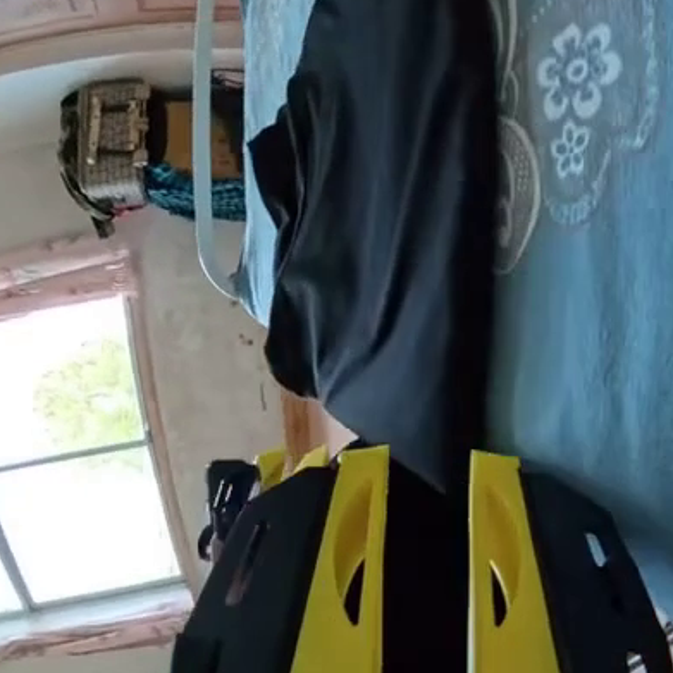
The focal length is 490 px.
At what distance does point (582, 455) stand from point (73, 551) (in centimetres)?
479.0

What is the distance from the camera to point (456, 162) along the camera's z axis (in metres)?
0.22

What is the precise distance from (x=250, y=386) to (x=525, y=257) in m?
3.62

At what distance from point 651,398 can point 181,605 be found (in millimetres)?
4427

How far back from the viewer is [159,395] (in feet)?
11.74

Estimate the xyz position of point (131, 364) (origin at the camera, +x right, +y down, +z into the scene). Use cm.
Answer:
(-156.4, 14.5, 359.9)

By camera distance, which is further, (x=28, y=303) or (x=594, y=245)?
(x=28, y=303)

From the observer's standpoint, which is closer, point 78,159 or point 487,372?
point 487,372

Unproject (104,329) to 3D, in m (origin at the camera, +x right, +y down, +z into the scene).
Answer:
(-1.748, -0.125, 3.529)

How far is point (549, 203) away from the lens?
0.18 metres

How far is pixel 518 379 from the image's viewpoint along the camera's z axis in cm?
19.7

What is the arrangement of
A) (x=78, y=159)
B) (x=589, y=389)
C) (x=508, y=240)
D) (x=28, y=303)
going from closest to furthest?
(x=589, y=389)
(x=508, y=240)
(x=78, y=159)
(x=28, y=303)

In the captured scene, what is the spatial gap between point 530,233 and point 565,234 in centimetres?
2.1

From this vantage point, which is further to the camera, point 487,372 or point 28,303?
point 28,303

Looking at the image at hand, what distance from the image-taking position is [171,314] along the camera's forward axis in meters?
3.49

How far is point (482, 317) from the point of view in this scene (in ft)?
0.71

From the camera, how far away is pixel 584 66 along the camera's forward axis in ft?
0.54

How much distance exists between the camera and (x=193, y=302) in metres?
3.51

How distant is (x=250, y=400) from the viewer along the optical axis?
147.05 inches

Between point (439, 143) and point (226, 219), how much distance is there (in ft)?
10.44

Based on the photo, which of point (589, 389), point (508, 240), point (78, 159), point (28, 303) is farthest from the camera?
point (28, 303)

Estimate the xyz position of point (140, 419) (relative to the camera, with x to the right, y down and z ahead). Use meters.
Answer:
(-1.591, 0.587, 3.748)

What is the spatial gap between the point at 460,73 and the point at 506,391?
15.5 centimetres
